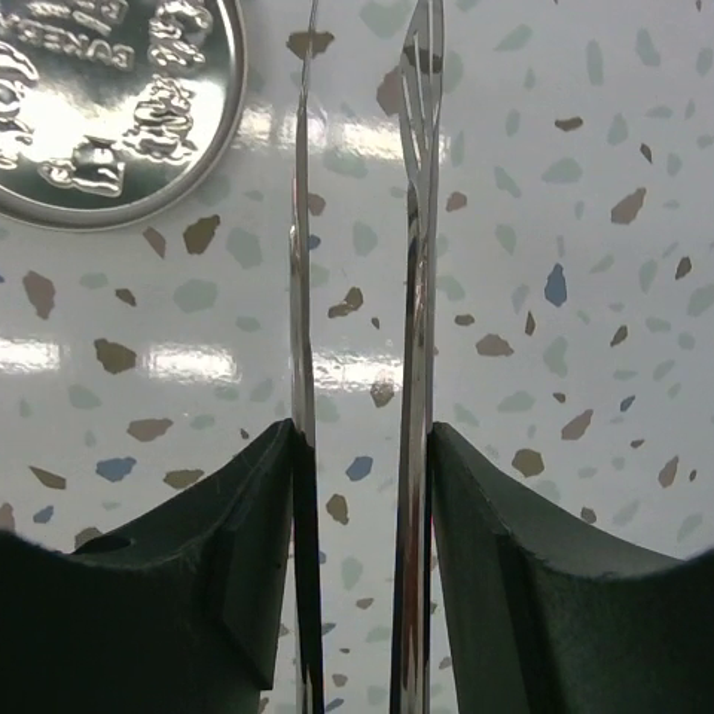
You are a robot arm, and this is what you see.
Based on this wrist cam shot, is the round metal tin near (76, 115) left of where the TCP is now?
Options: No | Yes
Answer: Yes
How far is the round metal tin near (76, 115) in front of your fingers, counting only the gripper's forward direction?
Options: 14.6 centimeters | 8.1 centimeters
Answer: 14.6 centimeters
